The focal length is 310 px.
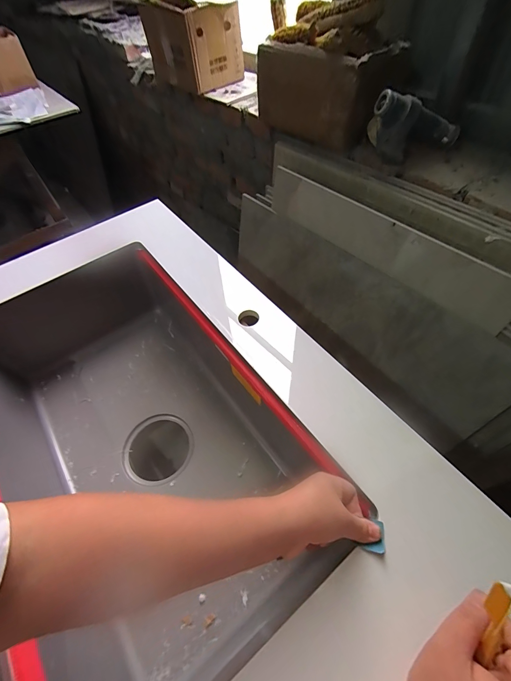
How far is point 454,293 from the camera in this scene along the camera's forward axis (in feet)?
1.867

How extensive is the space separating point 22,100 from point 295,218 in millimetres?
1278

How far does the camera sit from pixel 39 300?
0.623 metres

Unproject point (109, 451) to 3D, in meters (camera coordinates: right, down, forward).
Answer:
(-0.295, 0.225, 0.617)

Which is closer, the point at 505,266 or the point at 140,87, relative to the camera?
the point at 505,266

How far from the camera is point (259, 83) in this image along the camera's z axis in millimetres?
770

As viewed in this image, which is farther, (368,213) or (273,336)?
(273,336)

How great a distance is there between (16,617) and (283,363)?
203.1 centimetres

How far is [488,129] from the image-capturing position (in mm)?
625

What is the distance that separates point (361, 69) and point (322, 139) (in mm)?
149

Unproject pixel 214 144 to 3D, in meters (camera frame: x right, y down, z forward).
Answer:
(-0.141, -0.676, 1.053)

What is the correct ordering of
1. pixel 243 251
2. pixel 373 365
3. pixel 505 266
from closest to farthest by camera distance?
1. pixel 505 266
2. pixel 373 365
3. pixel 243 251

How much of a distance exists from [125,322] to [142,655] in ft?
2.035

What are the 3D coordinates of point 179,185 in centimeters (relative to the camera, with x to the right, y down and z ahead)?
(-38.3, -78.3, 154.2)

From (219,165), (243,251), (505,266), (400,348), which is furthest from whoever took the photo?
(219,165)

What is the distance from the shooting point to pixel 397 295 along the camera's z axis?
64.7cm

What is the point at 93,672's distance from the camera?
0.350 metres

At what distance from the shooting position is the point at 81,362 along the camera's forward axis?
0.740 meters

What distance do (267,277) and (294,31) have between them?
1.822ft

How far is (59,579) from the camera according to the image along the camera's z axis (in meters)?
0.213

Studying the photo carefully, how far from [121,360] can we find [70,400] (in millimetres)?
136

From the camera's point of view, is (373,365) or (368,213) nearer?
(368,213)

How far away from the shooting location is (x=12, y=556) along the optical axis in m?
0.203
